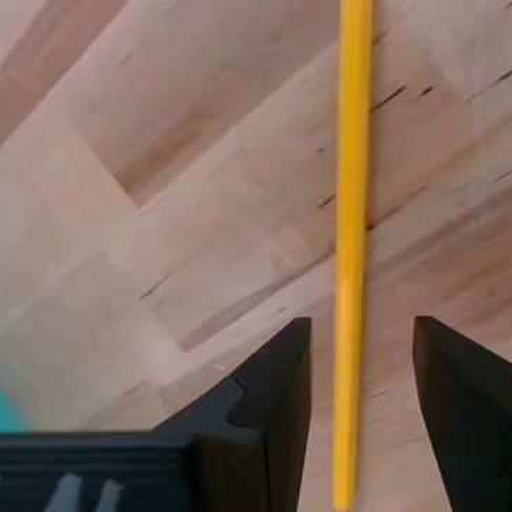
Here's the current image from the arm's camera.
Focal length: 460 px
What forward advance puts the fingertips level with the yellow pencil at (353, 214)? 29 mm
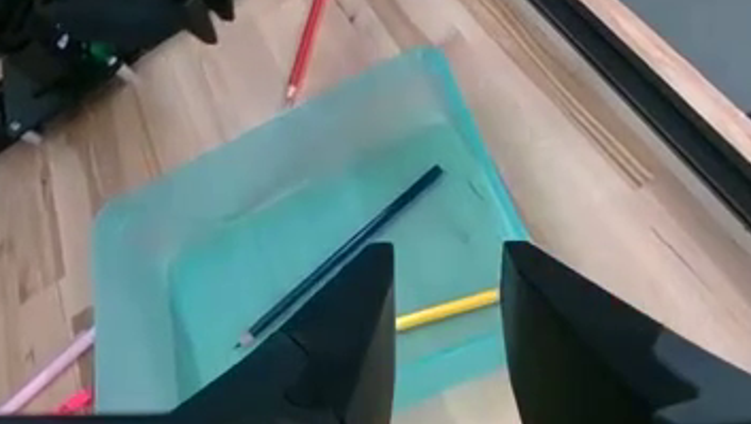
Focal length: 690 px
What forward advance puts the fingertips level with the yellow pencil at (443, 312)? 250 mm
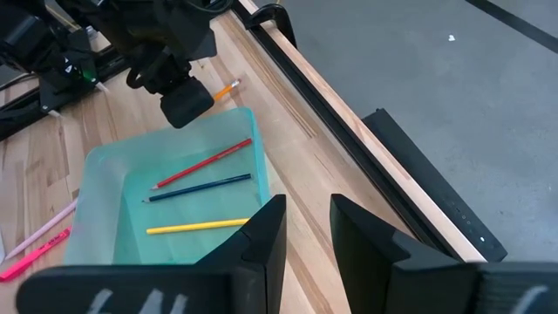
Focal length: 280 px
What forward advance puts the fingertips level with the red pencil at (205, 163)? 311 mm
